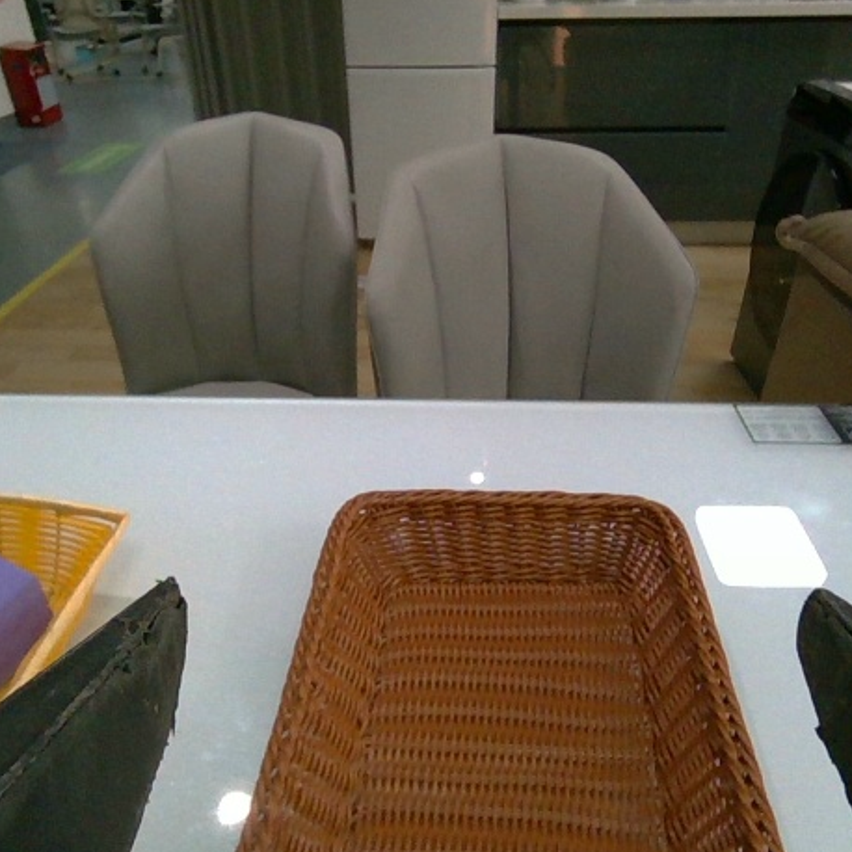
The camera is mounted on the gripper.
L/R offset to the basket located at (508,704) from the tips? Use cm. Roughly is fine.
4 cm right
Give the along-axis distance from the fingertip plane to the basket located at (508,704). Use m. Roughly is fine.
0.25 m
